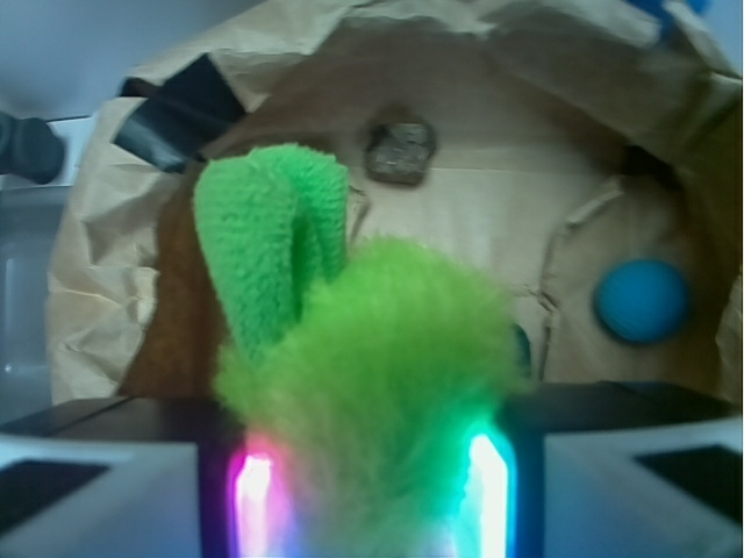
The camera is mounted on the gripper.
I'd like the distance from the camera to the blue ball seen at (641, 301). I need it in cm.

About 17.2 cm.

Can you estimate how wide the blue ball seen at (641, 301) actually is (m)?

About 0.042 m.

